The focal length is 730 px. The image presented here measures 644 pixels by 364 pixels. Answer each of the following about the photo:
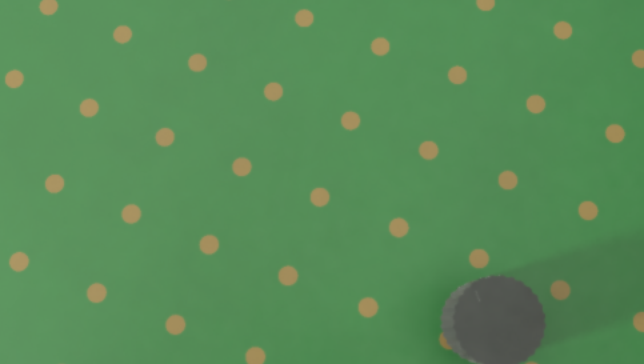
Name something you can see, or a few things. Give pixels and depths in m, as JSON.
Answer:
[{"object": "cap", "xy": [494, 322], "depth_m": 0.178}]

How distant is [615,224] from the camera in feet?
0.676

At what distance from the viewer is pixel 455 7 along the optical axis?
0.220 m

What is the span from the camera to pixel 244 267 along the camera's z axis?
20.7cm

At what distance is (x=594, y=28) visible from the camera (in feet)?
0.714

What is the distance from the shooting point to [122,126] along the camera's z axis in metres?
0.217

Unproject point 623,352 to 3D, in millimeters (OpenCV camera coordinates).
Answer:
(84, 48, 199)

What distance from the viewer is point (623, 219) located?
0.206m

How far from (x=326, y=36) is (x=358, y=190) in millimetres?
47

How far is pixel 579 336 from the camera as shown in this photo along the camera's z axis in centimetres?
20.0

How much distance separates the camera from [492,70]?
21.6cm

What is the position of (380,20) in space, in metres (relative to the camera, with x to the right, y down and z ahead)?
(0.018, -0.048, 0.220)
